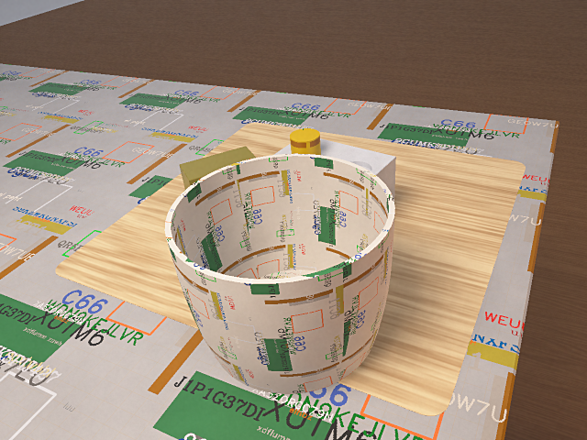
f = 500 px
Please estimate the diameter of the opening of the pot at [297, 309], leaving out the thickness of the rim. 150 millimeters
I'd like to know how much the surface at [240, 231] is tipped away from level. 85°
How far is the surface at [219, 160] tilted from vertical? 90°
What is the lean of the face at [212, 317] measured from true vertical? 3°
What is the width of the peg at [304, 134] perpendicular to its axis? 31 millimeters
